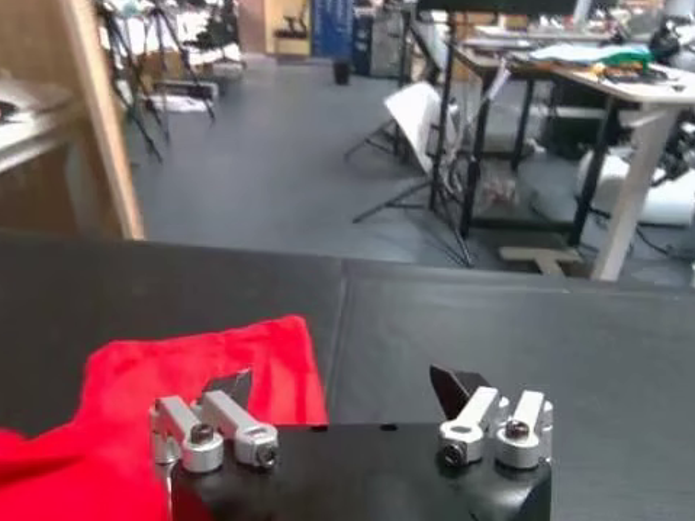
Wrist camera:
Let me know the depth of the spot at pixel <502, 231>.
7.6 feet

Let me know the depth of the spot at pixel <552, 256>.
7.0 feet

Let me know the depth of the red sleeve at <144, 391>.
0.9 feet

Let me know the depth of the spot at pixel <462, 304>.
1.2 feet

